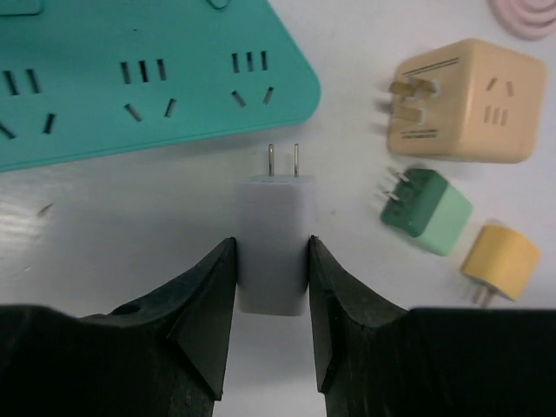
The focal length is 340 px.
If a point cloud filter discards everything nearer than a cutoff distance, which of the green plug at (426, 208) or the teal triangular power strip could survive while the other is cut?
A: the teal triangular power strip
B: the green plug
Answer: B
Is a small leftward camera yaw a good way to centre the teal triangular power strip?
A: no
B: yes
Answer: B
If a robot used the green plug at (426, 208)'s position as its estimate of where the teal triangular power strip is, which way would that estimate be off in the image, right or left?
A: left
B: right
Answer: B
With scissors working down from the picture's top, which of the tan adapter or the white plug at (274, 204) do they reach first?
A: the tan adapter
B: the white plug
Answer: A
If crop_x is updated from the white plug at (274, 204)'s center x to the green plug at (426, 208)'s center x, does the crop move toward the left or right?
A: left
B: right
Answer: B
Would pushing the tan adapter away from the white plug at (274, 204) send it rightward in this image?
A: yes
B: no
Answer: A
